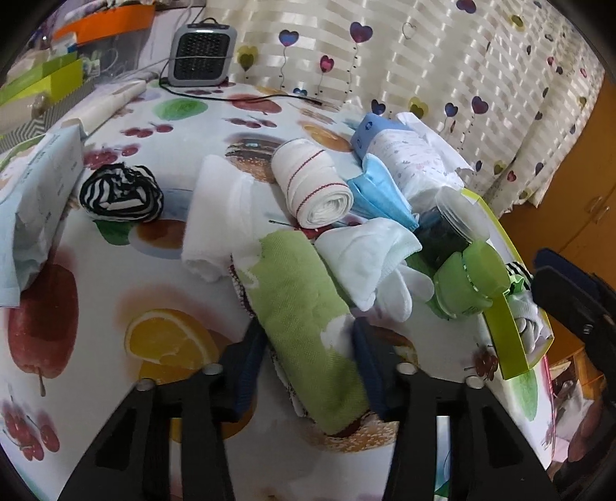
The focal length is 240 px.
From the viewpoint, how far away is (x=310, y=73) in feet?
1.479

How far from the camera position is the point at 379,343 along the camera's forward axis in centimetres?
9.1

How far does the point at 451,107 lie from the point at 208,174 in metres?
0.702

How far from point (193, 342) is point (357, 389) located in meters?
0.085

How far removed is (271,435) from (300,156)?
18.3cm

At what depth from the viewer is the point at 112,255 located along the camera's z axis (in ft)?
0.384

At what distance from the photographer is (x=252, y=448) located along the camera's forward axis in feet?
0.291

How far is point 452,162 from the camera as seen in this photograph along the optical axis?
0.207 metres

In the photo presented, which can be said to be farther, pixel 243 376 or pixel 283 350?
pixel 283 350

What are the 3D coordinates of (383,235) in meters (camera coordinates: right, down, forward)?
(0.047, -0.017, 0.142)

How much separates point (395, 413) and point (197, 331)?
0.103 meters

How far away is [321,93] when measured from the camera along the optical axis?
501mm

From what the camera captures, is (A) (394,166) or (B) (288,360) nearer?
(B) (288,360)

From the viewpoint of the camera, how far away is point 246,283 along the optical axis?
10.8cm

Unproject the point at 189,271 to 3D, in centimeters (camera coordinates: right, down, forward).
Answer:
(-7.2, 0.6, 13.2)

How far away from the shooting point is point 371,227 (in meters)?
0.146

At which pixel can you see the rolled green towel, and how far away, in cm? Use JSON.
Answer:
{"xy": [308, 320], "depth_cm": 10.1}

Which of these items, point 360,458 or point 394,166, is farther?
point 394,166
